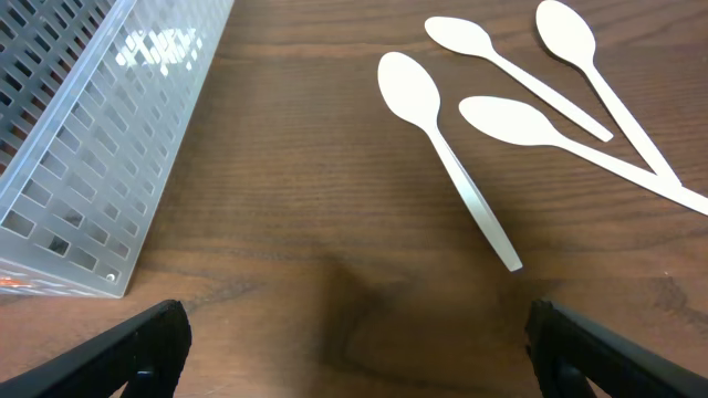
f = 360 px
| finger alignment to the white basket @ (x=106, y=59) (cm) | left 12, then up 6 |
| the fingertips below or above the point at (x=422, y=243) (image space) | below |
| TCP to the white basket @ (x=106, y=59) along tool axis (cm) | 12 |
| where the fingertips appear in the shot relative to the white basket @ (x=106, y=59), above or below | below |
